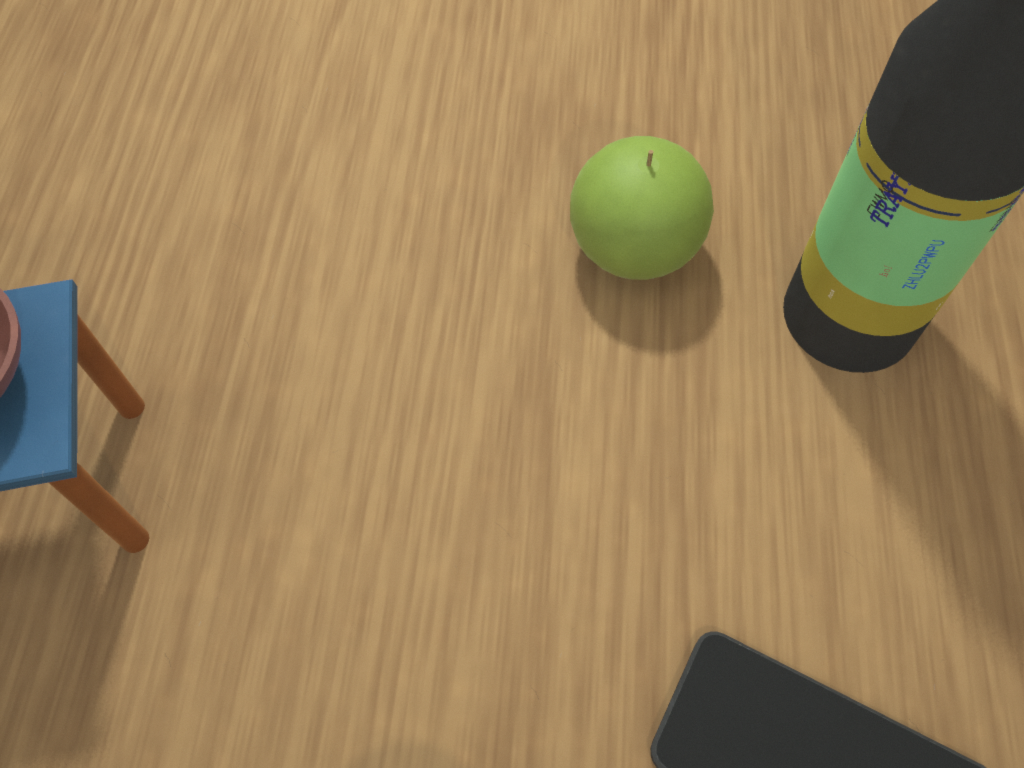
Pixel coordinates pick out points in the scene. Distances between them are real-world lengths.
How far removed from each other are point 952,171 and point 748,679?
24.1cm

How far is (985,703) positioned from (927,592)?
5.5cm

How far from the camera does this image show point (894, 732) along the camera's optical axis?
44.0 centimetres

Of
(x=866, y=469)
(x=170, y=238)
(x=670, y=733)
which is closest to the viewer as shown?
(x=670, y=733)

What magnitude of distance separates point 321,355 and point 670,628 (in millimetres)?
240

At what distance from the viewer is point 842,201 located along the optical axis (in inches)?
17.92

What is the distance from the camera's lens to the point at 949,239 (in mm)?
427

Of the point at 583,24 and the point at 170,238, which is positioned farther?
the point at 583,24

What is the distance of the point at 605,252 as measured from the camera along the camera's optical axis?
1.723ft

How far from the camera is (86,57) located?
65.3 centimetres

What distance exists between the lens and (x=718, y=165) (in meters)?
0.606

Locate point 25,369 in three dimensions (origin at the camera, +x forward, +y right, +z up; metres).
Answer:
(0.417, -0.210, 0.006)

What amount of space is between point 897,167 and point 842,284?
0.279 ft

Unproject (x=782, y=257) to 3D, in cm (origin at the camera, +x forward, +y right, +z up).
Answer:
(57.3, 16.0, 7.5)

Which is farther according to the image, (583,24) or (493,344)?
(583,24)

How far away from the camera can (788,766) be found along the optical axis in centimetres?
43.4

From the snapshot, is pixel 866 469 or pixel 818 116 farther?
pixel 818 116

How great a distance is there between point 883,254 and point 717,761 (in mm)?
243

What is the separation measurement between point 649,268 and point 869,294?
0.115 metres

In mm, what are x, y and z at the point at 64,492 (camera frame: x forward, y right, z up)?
(417, -193, -47)

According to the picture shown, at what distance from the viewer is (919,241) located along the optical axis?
431 millimetres

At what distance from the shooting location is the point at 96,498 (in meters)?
0.434

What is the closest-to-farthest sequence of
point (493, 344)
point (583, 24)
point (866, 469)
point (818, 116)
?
1. point (866, 469)
2. point (493, 344)
3. point (818, 116)
4. point (583, 24)
